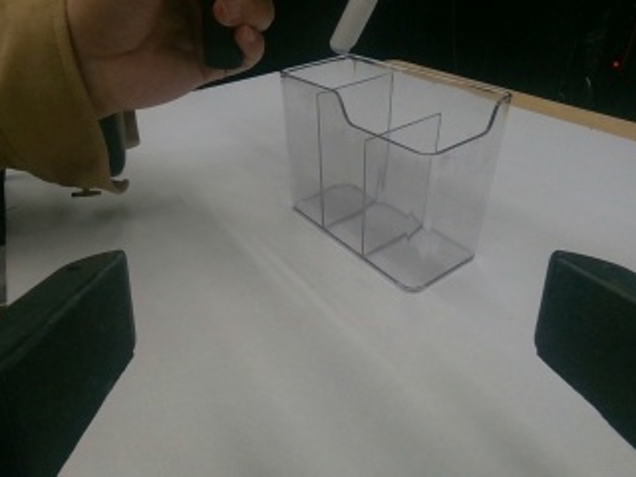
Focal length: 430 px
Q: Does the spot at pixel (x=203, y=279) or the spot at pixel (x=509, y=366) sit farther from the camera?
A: The spot at pixel (x=203, y=279).
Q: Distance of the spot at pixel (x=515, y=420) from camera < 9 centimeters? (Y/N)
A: N.
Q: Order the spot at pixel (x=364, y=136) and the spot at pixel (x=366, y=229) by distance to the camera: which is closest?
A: The spot at pixel (x=364, y=136).
